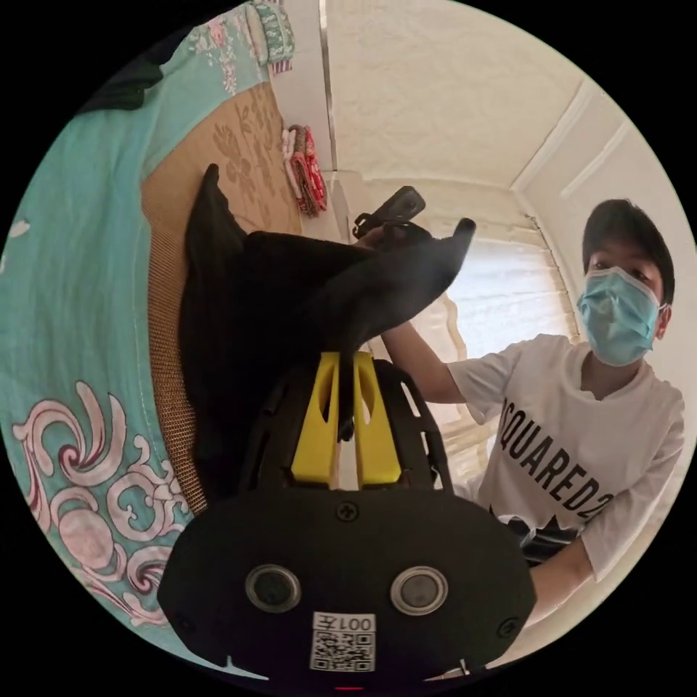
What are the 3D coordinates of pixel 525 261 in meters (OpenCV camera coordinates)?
(1.735, -0.944, 1.480)

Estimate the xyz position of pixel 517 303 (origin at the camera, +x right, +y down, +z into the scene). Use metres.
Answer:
(1.439, -0.455, 1.408)

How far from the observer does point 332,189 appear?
1.32 metres

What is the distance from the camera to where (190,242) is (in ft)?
0.48

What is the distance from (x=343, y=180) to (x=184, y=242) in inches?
72.30

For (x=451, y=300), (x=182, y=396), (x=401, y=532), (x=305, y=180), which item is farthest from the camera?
(x=451, y=300)

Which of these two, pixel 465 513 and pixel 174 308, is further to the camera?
pixel 174 308

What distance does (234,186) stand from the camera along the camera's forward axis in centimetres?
26.3

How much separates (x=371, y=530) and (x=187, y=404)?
154 mm

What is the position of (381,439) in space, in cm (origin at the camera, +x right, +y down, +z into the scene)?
(1.1, 3.2, 7.4)

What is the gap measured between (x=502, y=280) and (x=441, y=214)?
774mm

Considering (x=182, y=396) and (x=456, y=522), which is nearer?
(x=456, y=522)

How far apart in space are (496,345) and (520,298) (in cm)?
61.3

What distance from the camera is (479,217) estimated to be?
1467 mm

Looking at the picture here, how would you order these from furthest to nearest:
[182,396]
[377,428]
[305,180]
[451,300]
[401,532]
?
1. [451,300]
2. [305,180]
3. [182,396]
4. [377,428]
5. [401,532]

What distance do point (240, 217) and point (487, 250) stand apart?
6.225 feet

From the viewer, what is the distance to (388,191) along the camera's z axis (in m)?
1.46

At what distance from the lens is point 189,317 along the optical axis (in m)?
0.14

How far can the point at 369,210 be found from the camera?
134.8cm

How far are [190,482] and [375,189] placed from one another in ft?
6.80

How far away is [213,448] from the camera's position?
13.4cm

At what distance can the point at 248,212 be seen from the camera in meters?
0.33
